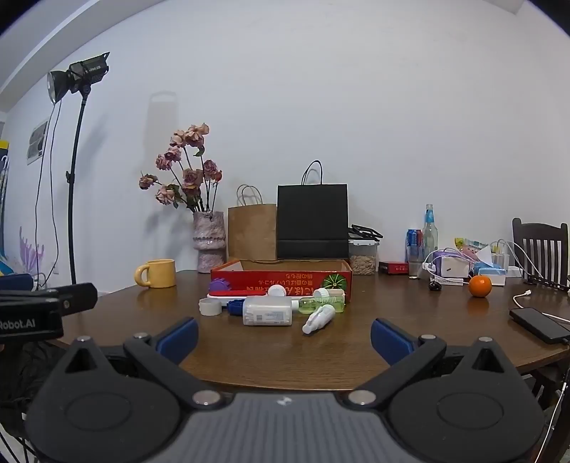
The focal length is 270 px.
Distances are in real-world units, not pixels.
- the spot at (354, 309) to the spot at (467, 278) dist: 45 centimeters
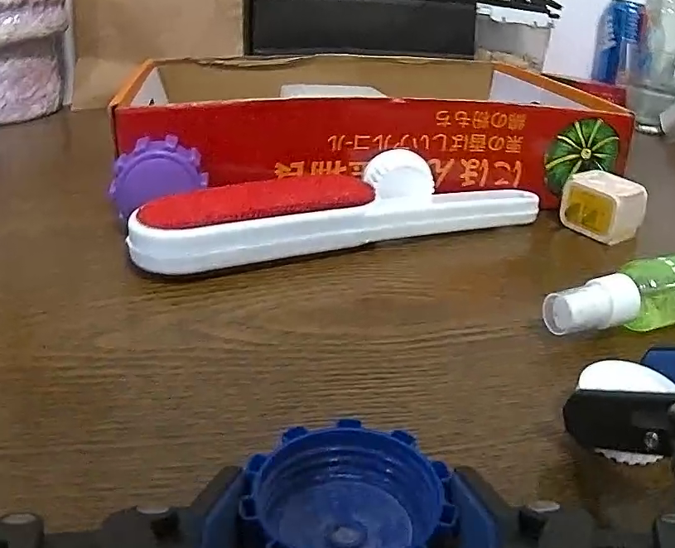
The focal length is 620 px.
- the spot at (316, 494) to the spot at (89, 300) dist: 17 centimeters
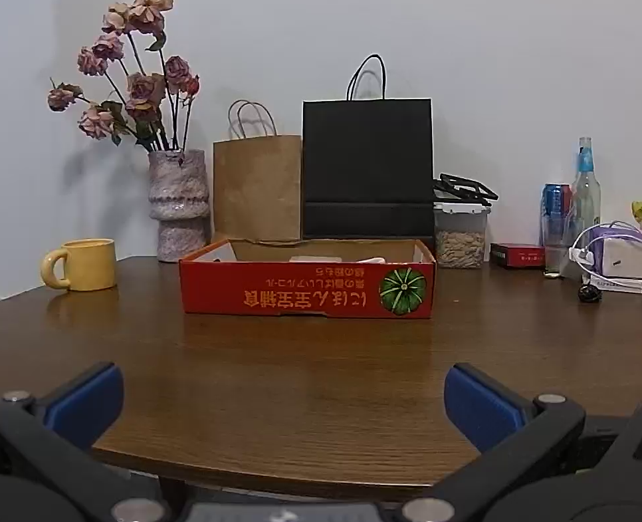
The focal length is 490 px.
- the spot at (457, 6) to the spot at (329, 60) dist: 31 centimeters
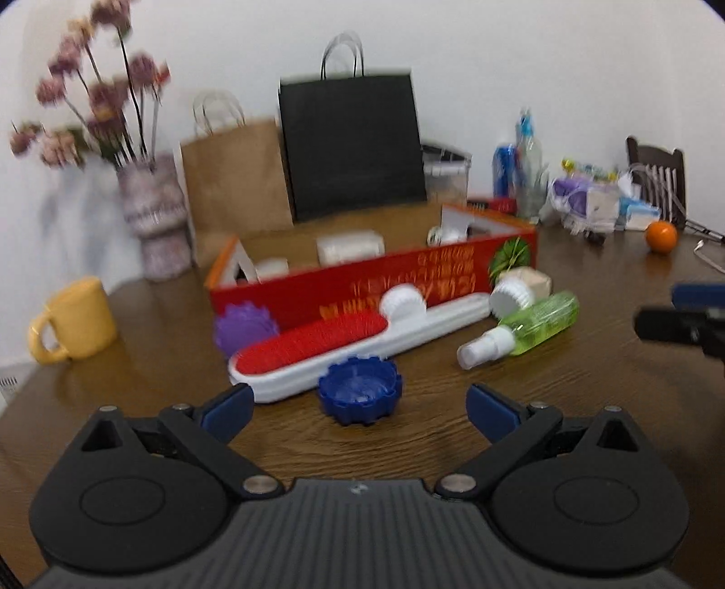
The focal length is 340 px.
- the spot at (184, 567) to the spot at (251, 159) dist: 66 centimeters
